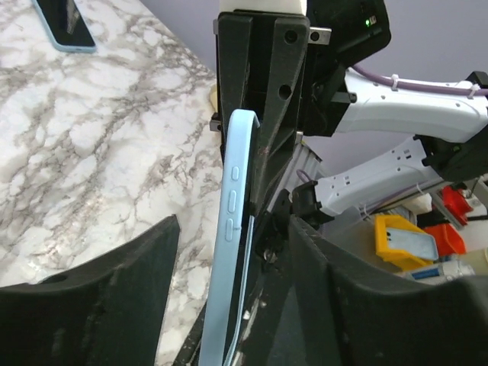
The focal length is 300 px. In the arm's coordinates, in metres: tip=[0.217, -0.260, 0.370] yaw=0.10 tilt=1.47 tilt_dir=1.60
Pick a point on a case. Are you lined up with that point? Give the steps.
Case: at (232, 184)
Spot straight below the gripper: (233, 224)
Gap right in the picture: about -0.008 m
Gap up in the picture: about 0.014 m
Picture right, in the arm's axes = (cos(yaw), sin(yaw)) = (cos(0.10), sin(0.10)) = (0.995, 0.100)
Picture up, in the arm's axes = (-sin(yaw), cos(yaw)) = (-0.100, 0.995)
Move = gap right * picture right + gap up * picture up = -0.008 * (0.995, 0.100) + 0.014 * (-0.100, 0.995) = (-0.009, 0.013) m
Target = tip + move = (0.217, -0.260) + (-0.009, 0.013) = (0.208, -0.247) m
Distance to move = sqrt((-0.009)^2 + 0.013^2) = 0.016 m
Lined up (within 0.02 m)? 0.016 < 0.02, so yes
